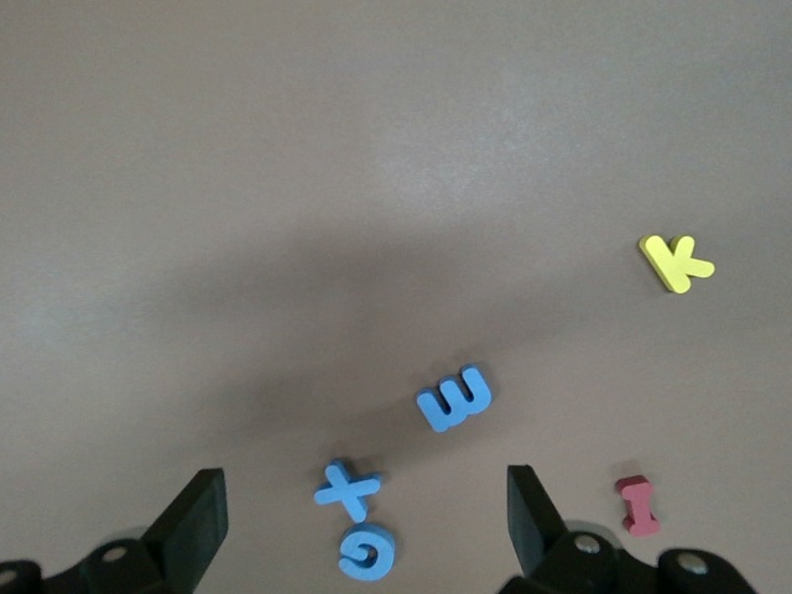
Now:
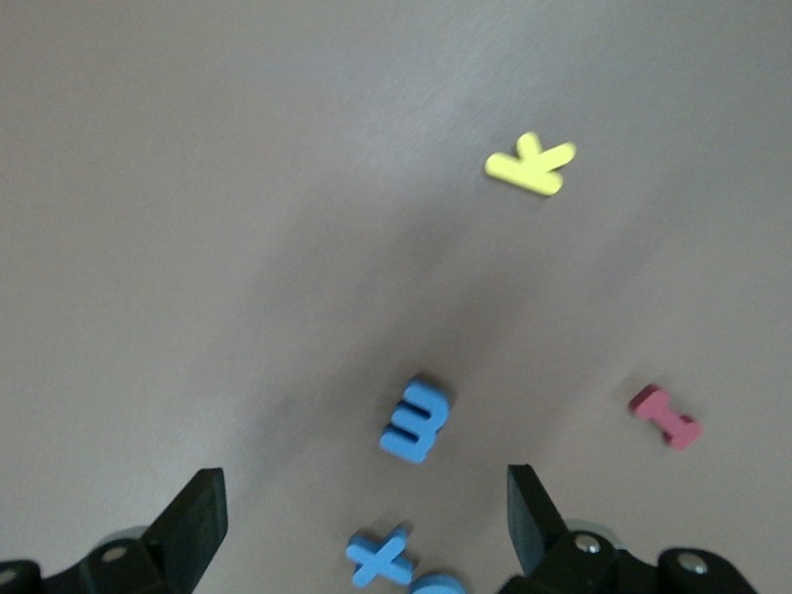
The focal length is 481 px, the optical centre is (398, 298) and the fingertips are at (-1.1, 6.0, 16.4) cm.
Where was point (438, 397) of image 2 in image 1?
[486, 388]
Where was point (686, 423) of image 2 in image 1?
[651, 519]
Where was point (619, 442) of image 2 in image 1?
[591, 504]
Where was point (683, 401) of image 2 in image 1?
[658, 501]
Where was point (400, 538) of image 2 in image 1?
[376, 482]
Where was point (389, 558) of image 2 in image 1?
[357, 493]
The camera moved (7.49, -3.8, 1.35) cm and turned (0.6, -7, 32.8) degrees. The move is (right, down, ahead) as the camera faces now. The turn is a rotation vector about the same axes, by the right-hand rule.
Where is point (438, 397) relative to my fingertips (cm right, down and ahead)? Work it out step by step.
In image 1: (486, 388)
Lens distortion: small
With the camera's turn undone = (486, 388) rotated by (-0.6, 7, -32.8) degrees = (583, 315)
Shift in x = 583 - 438 = 145 px
Pixels from centre = 583 - 398 = 185 px
Depth = (focal length * move right - pixels from centre * move ahead) / shift = (481 * 7.49 - 185 * 1.35) / 145 = (3602.69 - 249.75) / 145 = 3352.94 / 145 = 23.1 cm
Right of the camera = (x - centre x) * depth / focal length = (438 - 398) * 23.1 / 481 = 1.9 cm
Down from the camera = (y - centre y) * depth / focal length = (397 - 298) * 23.1 / 481 = 4.8 cm
From the fingertips = (right, down, depth) - fingertips = (1.9, 4.8, 23.1) - (-1.1, 6.0, 16.4) = (3.0, -1.2, 6.7) cm
If I closed now, would that point be between the fingertips? no
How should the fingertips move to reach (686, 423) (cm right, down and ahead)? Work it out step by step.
In image 1: (651, 519)
Lens distortion: small
With the camera's turn undone = (651, 519) rotated by (-0.6, 7, -32.8) degrees = (822, 339)
Shift in x = 822 - 686 = 136 px
Pixels from centre = 822 - 398 = 424 px
Depth = (focal length * move right - pixels from centre * move ahead) / shift = (481 * 7.49 - 424 * 1.35) / 136 = (3602.69 - 572.4) / 136 = 3030.29 / 136 = 22.3 cm
Right of the camera ~ 13.5 cm
Down from the camera ~ 5.9 cm
From the fingertips = (right, down, depth) - fingertips = (13.5, 5.9, 22.3) - (-1.1, 6.0, 16.4) = (14.6, -0.1, 5.9) cm
If I closed now, would that point be between the fingertips? no
